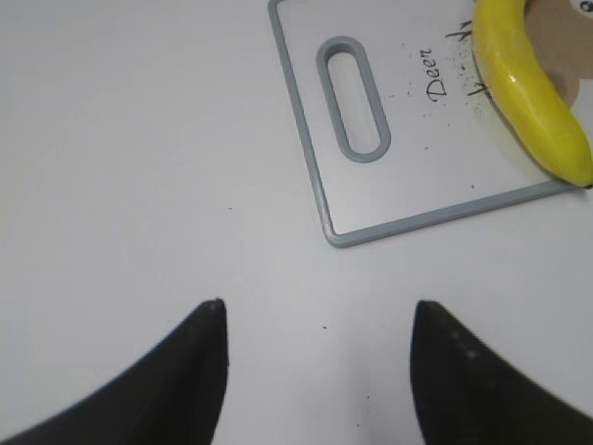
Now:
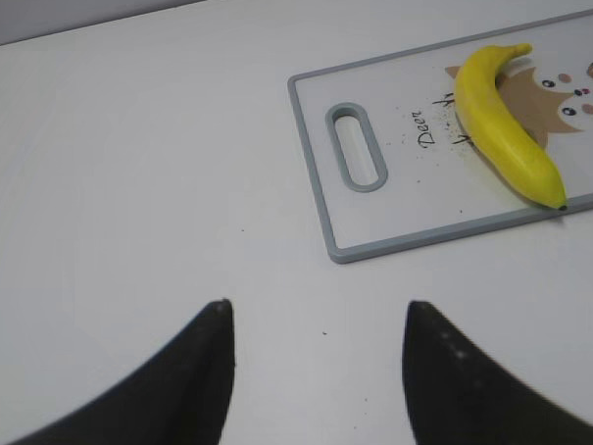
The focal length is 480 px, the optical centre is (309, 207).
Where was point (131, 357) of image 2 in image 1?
[130, 355]
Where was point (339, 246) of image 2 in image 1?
[337, 231]
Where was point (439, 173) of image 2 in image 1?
[450, 135]
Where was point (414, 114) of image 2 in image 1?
[422, 52]
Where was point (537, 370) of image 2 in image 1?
[541, 367]
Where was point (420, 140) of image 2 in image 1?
[430, 91]
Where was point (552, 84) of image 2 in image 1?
[592, 7]
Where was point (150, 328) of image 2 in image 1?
[145, 324]
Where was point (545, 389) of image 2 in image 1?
[547, 387]
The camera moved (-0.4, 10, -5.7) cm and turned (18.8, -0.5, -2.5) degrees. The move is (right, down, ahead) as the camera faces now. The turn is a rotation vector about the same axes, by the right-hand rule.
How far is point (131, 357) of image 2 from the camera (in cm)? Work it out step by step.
Same point in image 1: (130, 355)
Lens distortion: small
With the camera's turn undone = (130, 355) rotated by (-18.8, 0.5, 2.5) degrees = (93, 544)
Parallax in y = 544 - 357 = 187 px
Pixels from centre = 544 - 207 = 337 px
Depth = (focal length * move down - pixels from centre * move ahead) / parallax = (480 * 10 - 337 * (-5.7)) / 187 = (4800 - (-1920.9)) / 187 = 6720.9 / 187 = 35.9 cm
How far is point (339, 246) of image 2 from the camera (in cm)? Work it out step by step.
Same point in image 1: (337, 231)
Lens distortion: small
With the camera's turn undone = (337, 231) rotated by (-18.8, 0.5, 2.5) degrees = (339, 399)
Parallax in y = 399 - 246 = 153 px
Pixels from centre = 399 - 207 = 192 px
Depth = (focal length * move down - pixels from centre * move ahead) / parallax = (480 * 10 - 192 * (-5.7)) / 153 = (4800 - (-1094.4)) / 153 = 5894.4 / 153 = 38.5 cm
